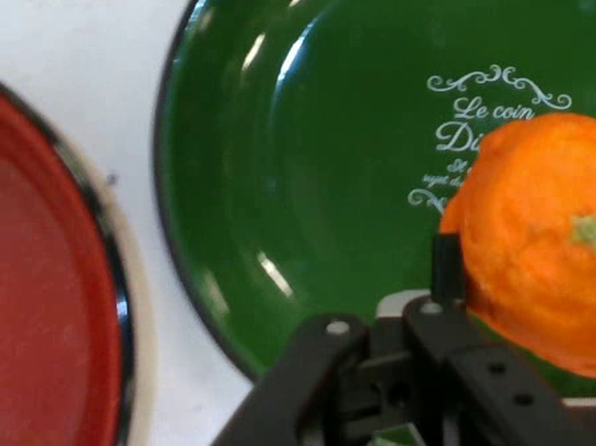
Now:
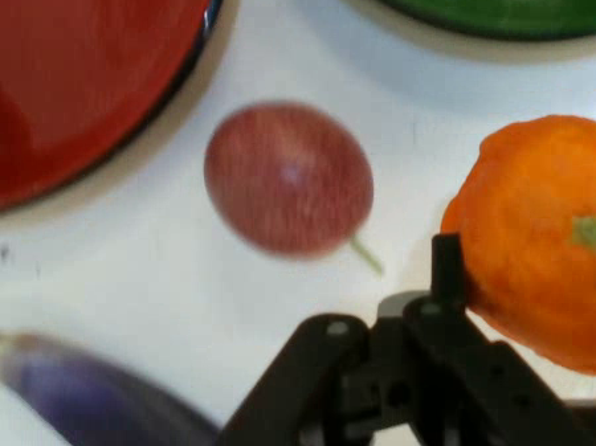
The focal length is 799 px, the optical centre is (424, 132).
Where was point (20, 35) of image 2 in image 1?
out of view
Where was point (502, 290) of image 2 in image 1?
moved
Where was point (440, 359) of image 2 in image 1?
on the gripper
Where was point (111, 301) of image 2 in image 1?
out of view
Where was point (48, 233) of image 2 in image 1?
out of view
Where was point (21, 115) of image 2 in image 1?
out of view
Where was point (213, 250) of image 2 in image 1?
out of view
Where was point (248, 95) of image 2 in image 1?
out of view
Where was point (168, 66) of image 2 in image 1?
out of view
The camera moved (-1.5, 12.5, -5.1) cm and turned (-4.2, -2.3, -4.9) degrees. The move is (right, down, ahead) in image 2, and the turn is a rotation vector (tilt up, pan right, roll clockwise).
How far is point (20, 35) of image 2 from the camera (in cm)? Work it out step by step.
Match in image 1: out of view, so can't triangulate
Depth: about 35.6 cm
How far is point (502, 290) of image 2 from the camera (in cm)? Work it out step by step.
Match in image 1: it moved, so can't triangulate
Depth: about 15.6 cm
